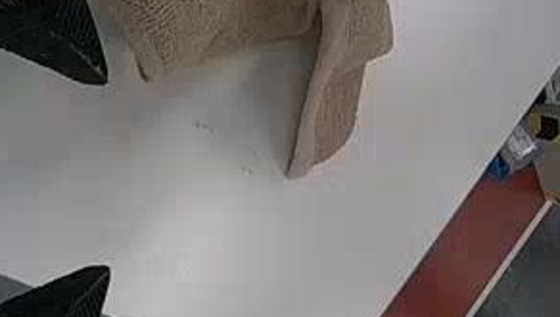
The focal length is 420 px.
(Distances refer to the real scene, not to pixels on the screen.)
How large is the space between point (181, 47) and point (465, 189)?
38.1 cm

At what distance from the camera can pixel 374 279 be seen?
43.0 centimetres

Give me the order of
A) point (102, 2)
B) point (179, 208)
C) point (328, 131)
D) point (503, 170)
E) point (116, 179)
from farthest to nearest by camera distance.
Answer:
point (503, 170)
point (328, 131)
point (179, 208)
point (116, 179)
point (102, 2)

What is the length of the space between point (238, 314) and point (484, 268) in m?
2.583

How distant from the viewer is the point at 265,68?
0.280 metres

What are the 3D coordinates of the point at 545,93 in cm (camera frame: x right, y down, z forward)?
(131.5, -32.3, 210.5)

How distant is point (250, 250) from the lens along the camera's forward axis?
12.66 inches

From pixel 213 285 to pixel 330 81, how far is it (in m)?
0.173

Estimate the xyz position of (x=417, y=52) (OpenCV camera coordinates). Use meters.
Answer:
(0.116, -0.089, 0.359)

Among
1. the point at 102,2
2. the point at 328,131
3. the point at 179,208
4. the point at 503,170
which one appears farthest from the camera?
the point at 503,170

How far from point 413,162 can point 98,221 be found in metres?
0.287

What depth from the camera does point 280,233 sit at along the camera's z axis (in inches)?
13.17

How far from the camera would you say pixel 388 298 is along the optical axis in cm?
45.7

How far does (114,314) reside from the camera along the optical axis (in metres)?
0.270

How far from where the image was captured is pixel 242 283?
32.8 cm

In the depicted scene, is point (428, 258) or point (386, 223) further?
point (428, 258)

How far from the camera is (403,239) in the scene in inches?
17.20

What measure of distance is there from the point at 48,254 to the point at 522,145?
216.4 cm

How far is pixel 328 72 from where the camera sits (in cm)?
27.1

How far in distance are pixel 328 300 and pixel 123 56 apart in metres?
0.290

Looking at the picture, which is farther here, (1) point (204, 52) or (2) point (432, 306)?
(2) point (432, 306)

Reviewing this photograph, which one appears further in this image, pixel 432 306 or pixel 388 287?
pixel 432 306

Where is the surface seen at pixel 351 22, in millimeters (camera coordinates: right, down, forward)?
(44, -84, 260)
